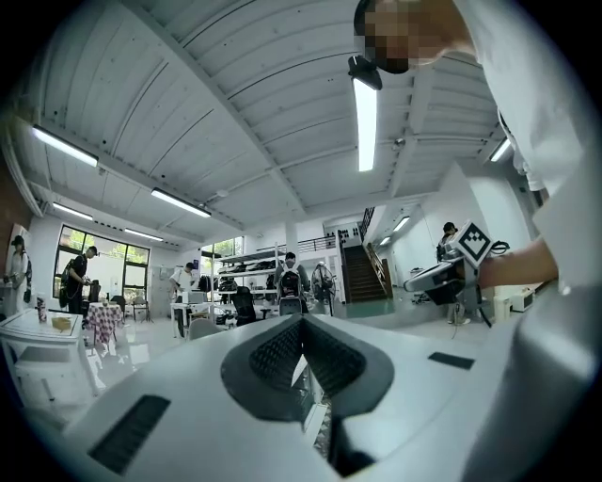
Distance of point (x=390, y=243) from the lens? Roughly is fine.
491cm
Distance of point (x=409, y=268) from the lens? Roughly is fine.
434cm
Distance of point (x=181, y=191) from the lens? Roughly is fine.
224cm
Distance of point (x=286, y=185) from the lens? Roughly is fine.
234cm
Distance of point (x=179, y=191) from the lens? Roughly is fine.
222cm
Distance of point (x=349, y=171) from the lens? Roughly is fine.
233cm
